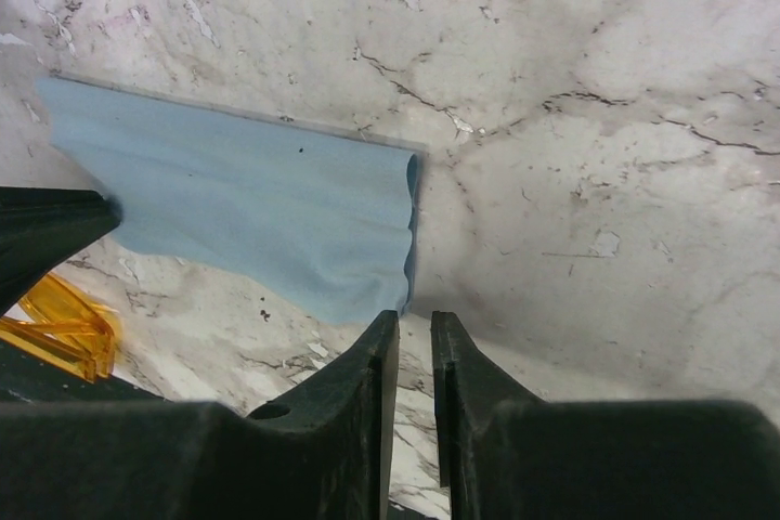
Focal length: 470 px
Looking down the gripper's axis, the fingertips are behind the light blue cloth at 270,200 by 33 mm.
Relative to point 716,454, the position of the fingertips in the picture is higher.
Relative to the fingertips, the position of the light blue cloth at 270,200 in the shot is higher.
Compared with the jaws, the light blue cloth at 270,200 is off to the left.
